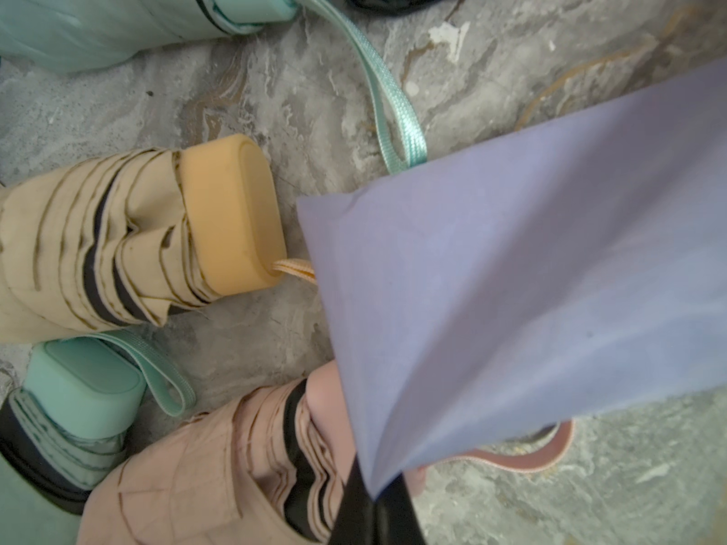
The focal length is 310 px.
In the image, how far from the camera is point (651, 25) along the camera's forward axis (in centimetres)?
9.0

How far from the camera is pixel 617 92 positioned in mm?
94

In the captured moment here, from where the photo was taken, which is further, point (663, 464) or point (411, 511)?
point (663, 464)

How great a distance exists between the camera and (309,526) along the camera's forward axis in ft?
0.339

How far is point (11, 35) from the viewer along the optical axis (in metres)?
0.125

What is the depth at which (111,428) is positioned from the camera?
0.145 meters

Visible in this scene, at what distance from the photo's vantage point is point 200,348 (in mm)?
149

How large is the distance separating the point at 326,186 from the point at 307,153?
1.4 centimetres

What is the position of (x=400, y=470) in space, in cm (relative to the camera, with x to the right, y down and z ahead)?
(1.0, 4.9, 7.9)

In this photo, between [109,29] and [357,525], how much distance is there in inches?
6.68

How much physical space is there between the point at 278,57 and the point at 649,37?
125 mm

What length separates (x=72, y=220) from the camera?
0.108 metres

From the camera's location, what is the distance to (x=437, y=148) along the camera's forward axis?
11.0 centimetres

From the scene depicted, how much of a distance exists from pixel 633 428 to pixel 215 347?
172mm

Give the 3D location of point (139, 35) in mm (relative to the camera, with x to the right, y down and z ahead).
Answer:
(-83, -83, 119)

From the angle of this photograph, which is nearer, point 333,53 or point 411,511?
point 411,511

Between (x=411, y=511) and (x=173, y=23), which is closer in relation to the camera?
(x=411, y=511)
